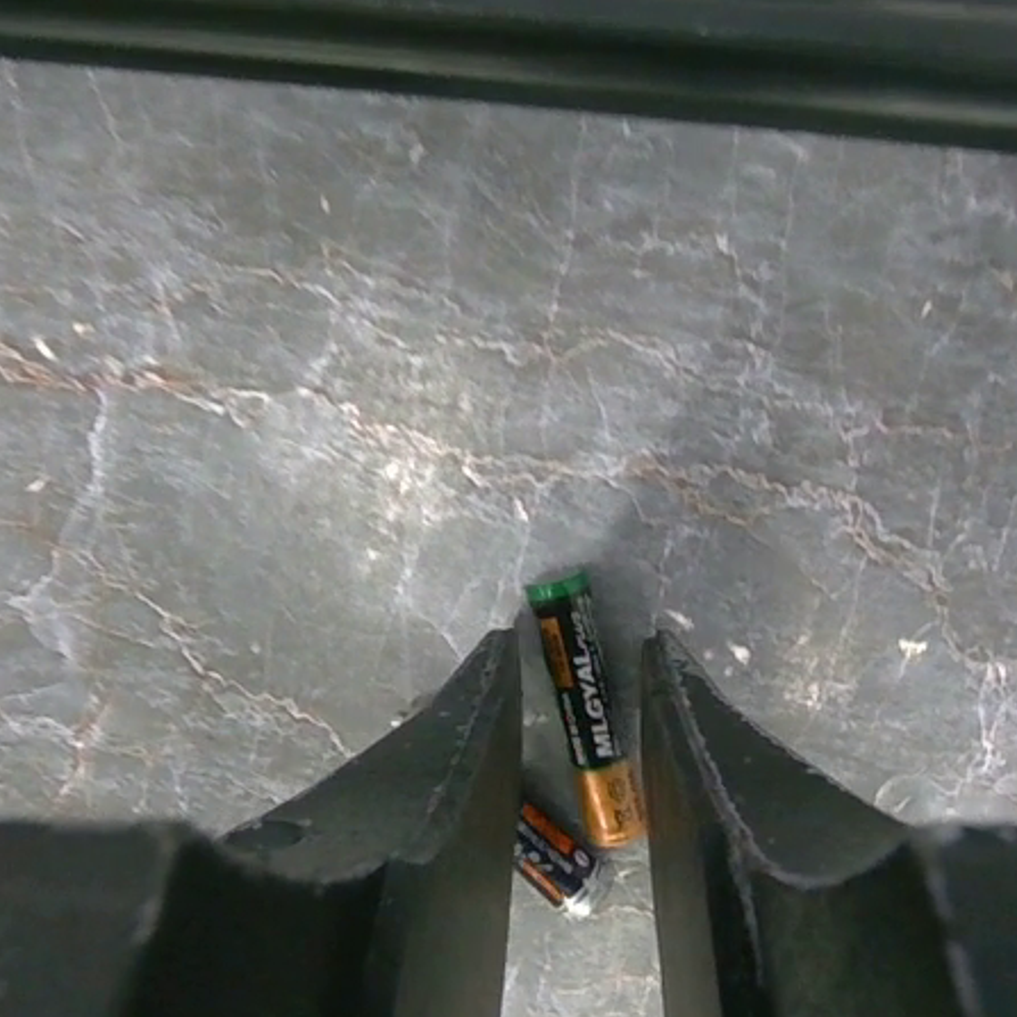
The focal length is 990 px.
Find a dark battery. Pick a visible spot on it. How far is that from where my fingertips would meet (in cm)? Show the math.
Where the fingertips would meet: pixel (580, 649), depth ≈ 15.0 cm
Dark battery: pixel (558, 601), depth ≈ 14.9 cm
Ahead = object depth - fingertip depth = 14.9 - 15.0 = -0.1 cm
Right of the fingertips ≈ -0.3 cm
Down from the fingertips ≈ -0.7 cm
Distance = √(ahead² + right² + down²) = √((-0.1)² + (-0.3)² + (-0.7)²) = 0.8 cm
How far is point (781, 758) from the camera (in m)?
0.095
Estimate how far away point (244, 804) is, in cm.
16.4
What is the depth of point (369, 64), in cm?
13.9
